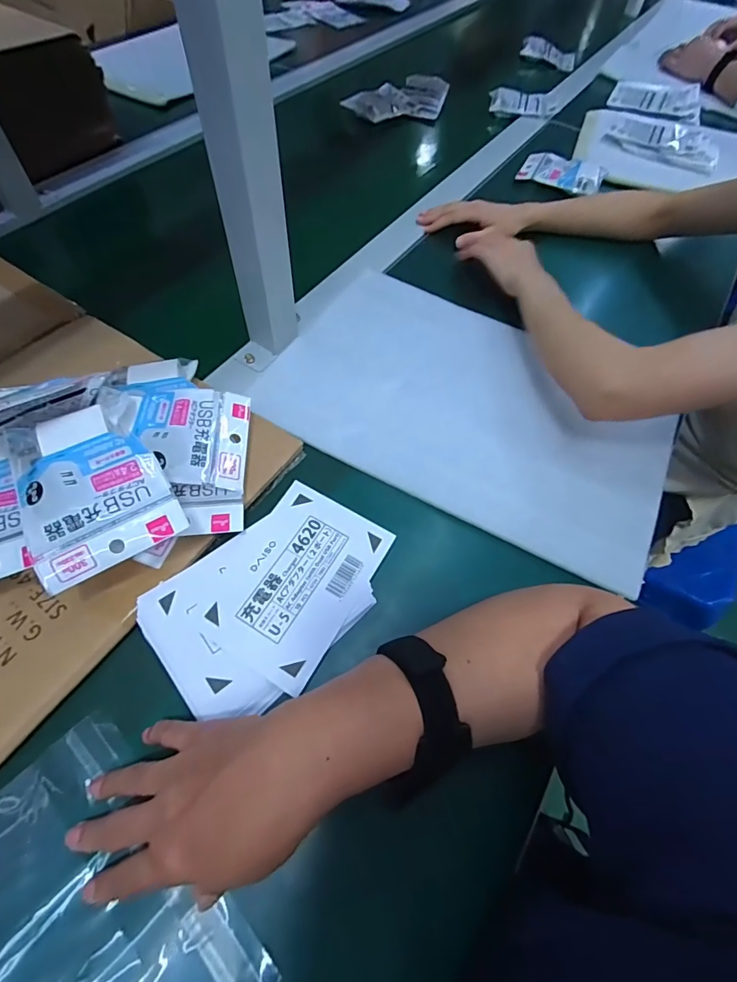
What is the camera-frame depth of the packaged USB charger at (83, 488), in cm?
31.9
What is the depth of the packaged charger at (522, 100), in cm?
89.6
